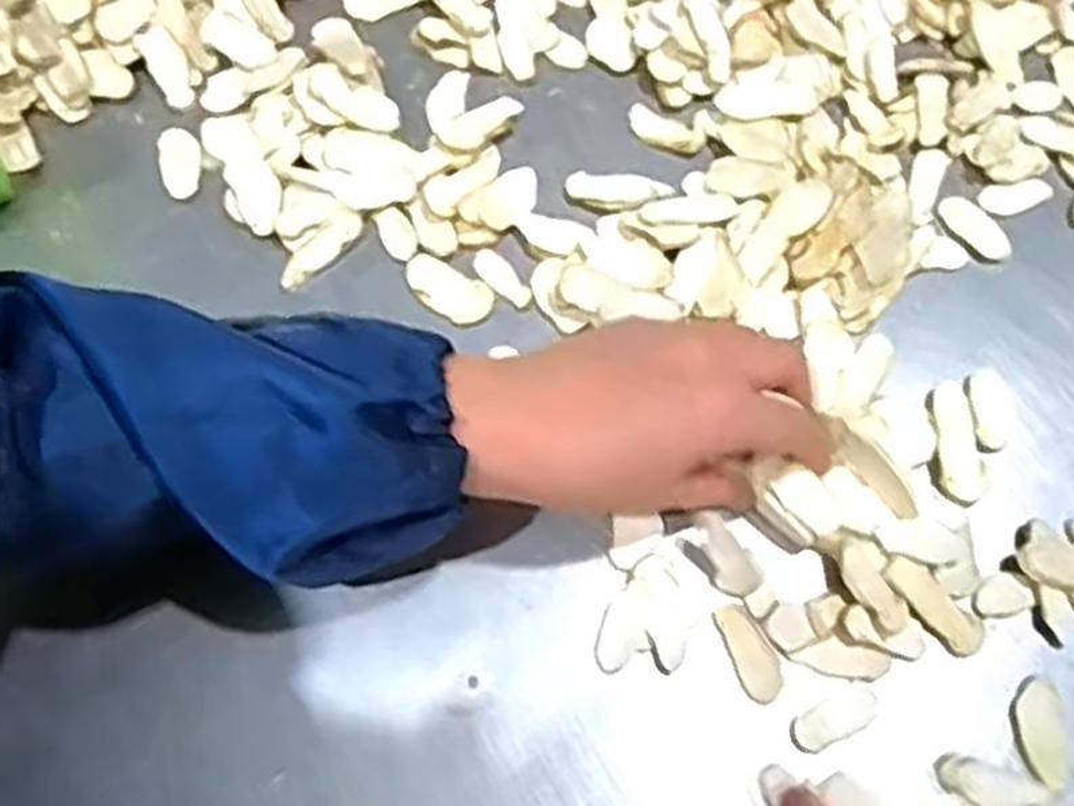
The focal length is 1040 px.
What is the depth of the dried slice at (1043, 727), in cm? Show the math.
Endpoints: (1034, 676), (1053, 791)
Physical span ≈ 4.6 cm
Apparent span = √((1053 - 1034)² + (791 - 676)²) = 117 px
Depth = focal length · physical span / apparent span = 1040 · 4.6 / 117 = 40.9 cm
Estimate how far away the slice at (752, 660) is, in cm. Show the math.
Endpoints: (730, 604), (773, 701)
Physical span ≈ 4.2 cm
Apparent span = √((773 - 730)² + (701 - 604)²) = 106 px
Depth = focal length · physical span / apparent span = 1040 · 4.2 / 106 = 41.2 cm
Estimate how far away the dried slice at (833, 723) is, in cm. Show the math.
Endpoints: (793, 743), (875, 695)
Physical span ≈ 3.7 cm
Apparent span = √((875 - 793)² + (743 - 695)²) = 95 px
Depth = focal length · physical span / apparent span = 1040 · 3.7 / 95 = 40.5 cm
